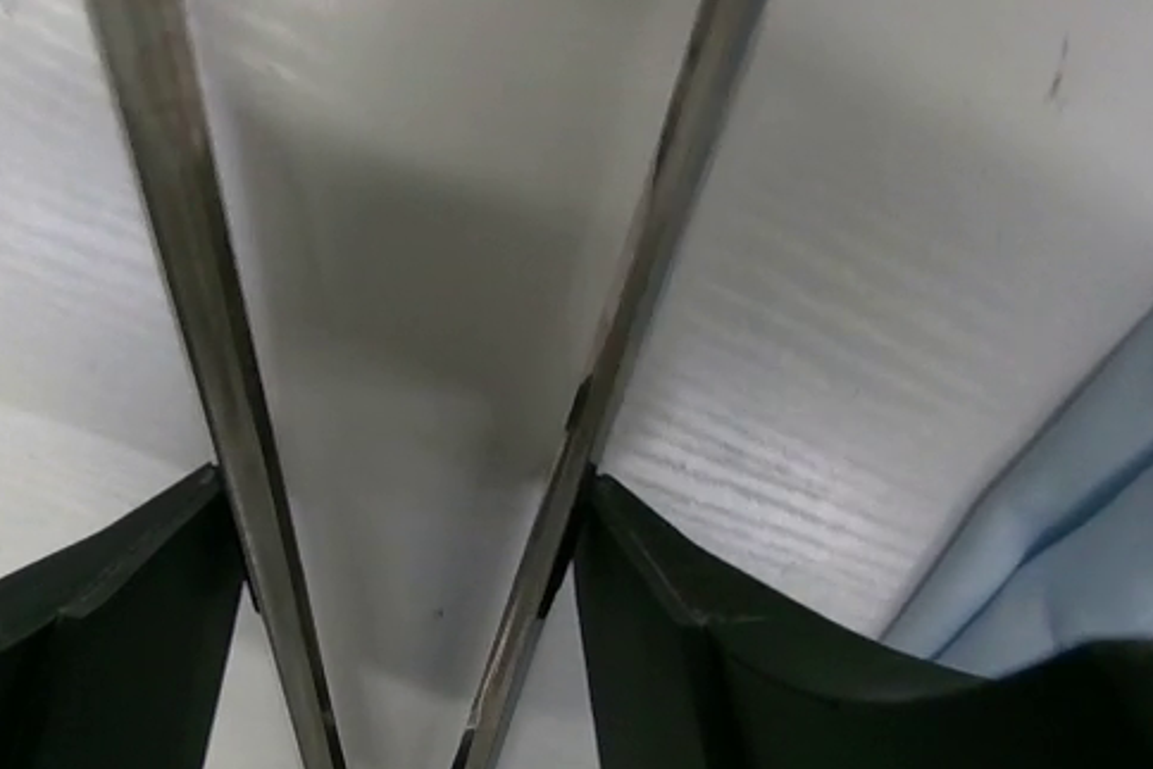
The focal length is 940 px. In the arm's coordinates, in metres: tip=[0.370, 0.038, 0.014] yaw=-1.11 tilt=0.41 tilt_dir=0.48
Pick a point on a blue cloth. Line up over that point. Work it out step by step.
Blue cloth: pixel (1080, 546)
Spot straight below the gripper: (405, 481)
Gap right in the image: about 0.100 m
Gap up in the image: about -0.001 m
Image right, in the arm's axes = (cos(yaw), sin(yaw)) = (cos(-1.11), sin(-1.11)) = (0.445, -0.896)
Image up, in the arm's axes = (-sin(yaw), cos(yaw)) = (0.896, 0.445)
Move = gap right * image right + gap up * image up = 0.100 * (0.445, -0.896) + (-0.001) * (0.896, 0.445) = (0.044, -0.090) m
New position = tip + move = (0.370, 0.038) + (0.044, -0.090) = (0.414, -0.052) m
Distance to move = sqrt(0.044^2 + (-0.090)^2) = 0.100 m
Lined up before moving (within 0.02 m)? 0.100 >= 0.02, so no
